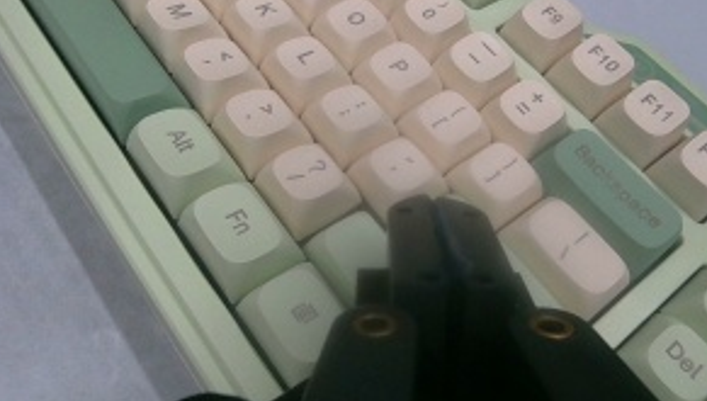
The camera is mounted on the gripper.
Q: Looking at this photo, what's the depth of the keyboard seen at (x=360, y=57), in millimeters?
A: 139 millimeters
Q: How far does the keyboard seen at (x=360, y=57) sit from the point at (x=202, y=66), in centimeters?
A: 3.9 centimeters
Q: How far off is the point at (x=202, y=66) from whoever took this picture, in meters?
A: 0.128 meters
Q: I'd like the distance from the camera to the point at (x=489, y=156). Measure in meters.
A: 0.123 meters
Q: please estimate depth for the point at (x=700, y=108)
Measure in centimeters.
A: 14.4 centimeters
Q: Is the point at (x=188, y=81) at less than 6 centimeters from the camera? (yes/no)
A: no
